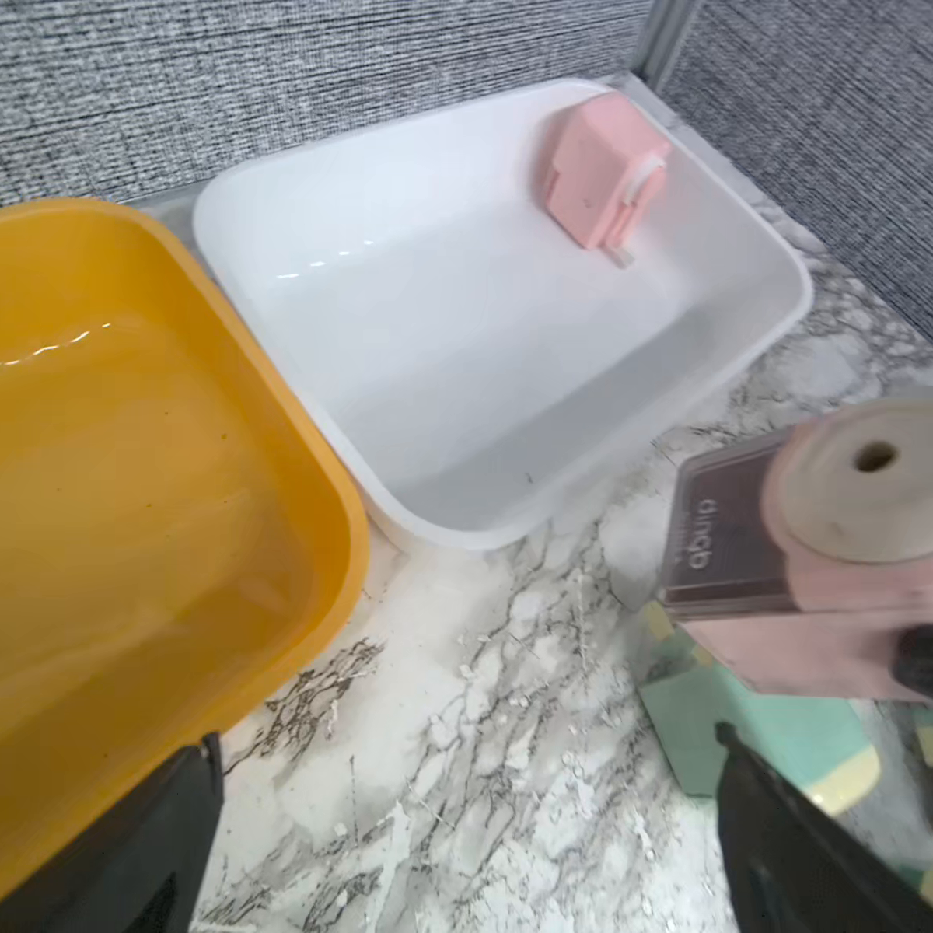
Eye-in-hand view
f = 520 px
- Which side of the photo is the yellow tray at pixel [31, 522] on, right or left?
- Left
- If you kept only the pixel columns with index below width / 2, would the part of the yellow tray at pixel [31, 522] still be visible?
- Yes
